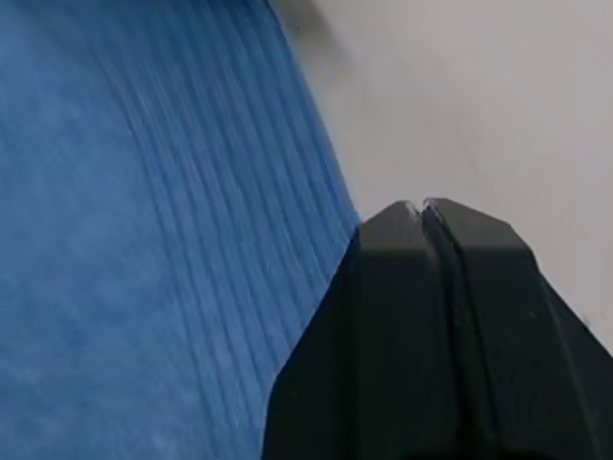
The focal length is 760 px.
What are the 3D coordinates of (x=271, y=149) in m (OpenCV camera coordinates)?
(-0.006, -0.016, 0.145)

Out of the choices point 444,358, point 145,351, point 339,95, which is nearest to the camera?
point 444,358

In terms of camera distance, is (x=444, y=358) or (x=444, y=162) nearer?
(x=444, y=358)

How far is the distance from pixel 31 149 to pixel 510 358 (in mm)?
108

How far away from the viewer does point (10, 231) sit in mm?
138

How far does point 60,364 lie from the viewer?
125 mm

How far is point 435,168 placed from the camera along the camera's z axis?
0.145m

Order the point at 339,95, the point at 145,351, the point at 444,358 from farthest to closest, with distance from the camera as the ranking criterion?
1. the point at 339,95
2. the point at 145,351
3. the point at 444,358

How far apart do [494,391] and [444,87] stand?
105 millimetres

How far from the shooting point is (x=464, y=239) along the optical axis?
78 millimetres

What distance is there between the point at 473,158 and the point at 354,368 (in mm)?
89

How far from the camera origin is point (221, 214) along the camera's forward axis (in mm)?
138

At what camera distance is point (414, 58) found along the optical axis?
0.160 meters

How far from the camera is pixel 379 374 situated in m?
0.064

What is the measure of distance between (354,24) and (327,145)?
0.036 meters

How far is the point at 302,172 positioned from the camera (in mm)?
142

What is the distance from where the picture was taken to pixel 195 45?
0.159 m

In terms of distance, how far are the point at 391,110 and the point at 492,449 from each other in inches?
4.03

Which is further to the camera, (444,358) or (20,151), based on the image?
(20,151)

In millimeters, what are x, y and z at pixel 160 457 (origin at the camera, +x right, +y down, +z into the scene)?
(-22, 34, 119)

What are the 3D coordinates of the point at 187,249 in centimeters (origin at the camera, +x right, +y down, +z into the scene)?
(-2.1, 0.3, 13.5)

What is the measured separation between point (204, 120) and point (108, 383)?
5.3 cm
